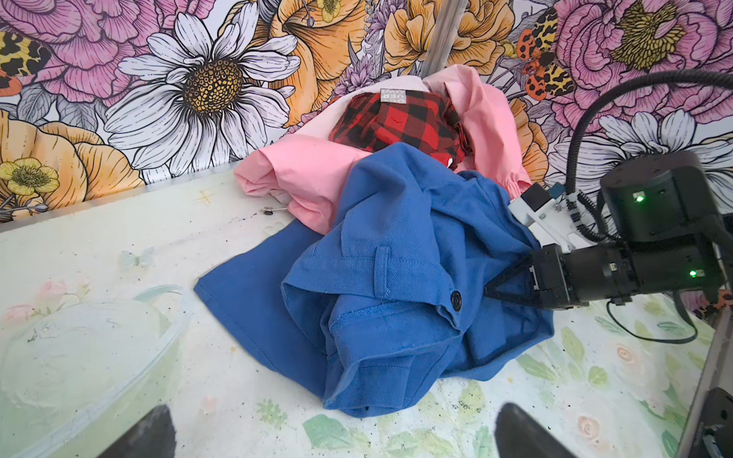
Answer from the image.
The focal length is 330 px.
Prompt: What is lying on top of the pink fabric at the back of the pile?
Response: A red and black plaid cloth

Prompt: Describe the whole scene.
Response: A pile of blue, pink and plaid fabric sits on a pale surface with a faded floral print. A black robotic arm with green lights reaches in from the right, with its gripper at the blue fabric. Behind the pile is a backdrop covered in large, colourful flowers and butterflies.

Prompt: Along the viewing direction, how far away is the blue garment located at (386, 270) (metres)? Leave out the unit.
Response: 0.333

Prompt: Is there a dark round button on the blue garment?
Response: Yes, there is a dark round button on the blue garment.

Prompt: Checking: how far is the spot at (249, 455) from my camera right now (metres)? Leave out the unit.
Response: 0.302

